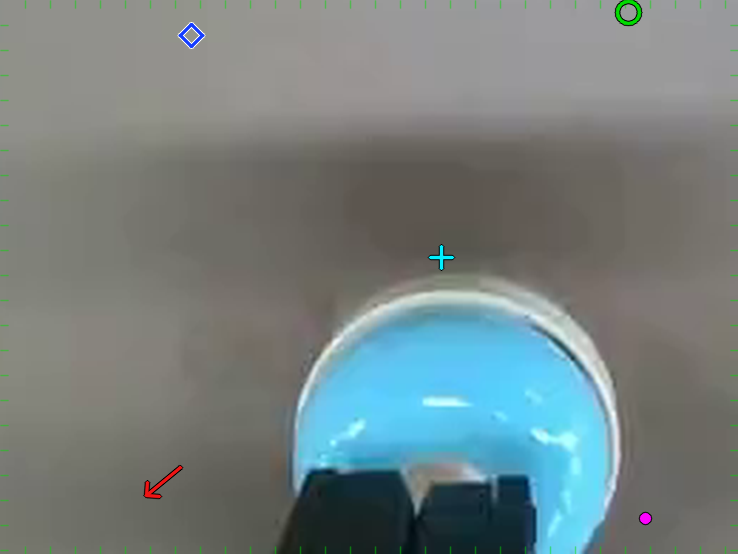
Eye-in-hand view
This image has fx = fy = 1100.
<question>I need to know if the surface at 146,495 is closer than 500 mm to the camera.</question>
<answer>yes</answer>
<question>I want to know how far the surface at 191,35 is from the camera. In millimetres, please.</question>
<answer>209 mm</answer>
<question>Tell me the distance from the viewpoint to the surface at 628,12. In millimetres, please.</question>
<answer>196 mm</answer>
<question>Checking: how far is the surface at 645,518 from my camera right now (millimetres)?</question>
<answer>219 mm</answer>
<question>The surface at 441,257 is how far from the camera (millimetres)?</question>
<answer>212 mm</answer>
